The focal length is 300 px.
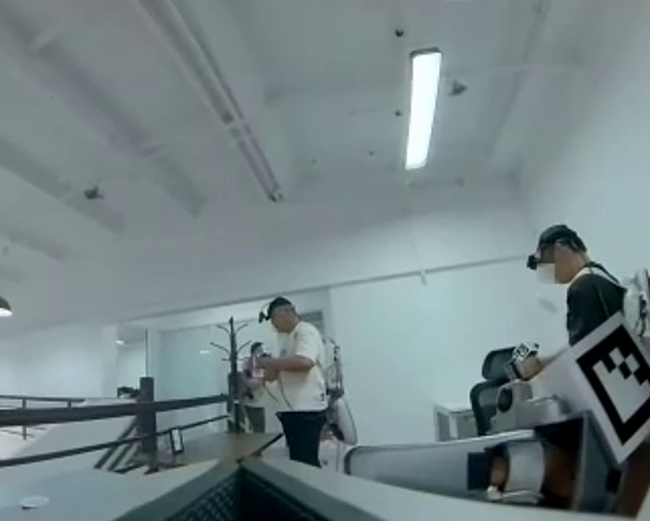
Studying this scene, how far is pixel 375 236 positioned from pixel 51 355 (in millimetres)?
5134

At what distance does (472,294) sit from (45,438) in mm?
4551

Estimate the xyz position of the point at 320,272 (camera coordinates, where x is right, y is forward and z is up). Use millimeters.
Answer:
(-41, 3512, -134)

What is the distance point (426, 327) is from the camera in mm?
3236

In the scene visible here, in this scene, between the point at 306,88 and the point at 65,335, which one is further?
the point at 65,335

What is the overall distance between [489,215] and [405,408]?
2.300 meters

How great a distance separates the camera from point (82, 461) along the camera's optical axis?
1.961 metres

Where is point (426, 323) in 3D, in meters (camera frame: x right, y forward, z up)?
(1.076, 3.249, -0.630)

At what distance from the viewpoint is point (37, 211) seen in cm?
297.6

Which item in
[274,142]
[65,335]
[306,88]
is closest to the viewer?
[306,88]

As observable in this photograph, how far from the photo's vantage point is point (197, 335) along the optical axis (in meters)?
5.037

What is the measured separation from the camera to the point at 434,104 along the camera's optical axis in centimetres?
213.6

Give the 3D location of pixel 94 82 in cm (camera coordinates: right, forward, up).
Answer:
(-179.1, 196.9, 161.7)

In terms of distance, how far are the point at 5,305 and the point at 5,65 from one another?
10.105 ft

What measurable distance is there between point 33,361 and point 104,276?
2140mm

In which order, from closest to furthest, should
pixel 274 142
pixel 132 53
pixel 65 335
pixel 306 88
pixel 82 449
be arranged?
1. pixel 82 449
2. pixel 132 53
3. pixel 306 88
4. pixel 274 142
5. pixel 65 335

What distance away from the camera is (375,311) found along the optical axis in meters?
3.340

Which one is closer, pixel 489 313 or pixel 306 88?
pixel 306 88

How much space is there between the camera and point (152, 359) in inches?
189.11

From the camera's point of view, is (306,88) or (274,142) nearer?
(306,88)

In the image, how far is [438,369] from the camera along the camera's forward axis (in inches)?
121.14

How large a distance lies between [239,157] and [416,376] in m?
2.835

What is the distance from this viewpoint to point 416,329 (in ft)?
10.625
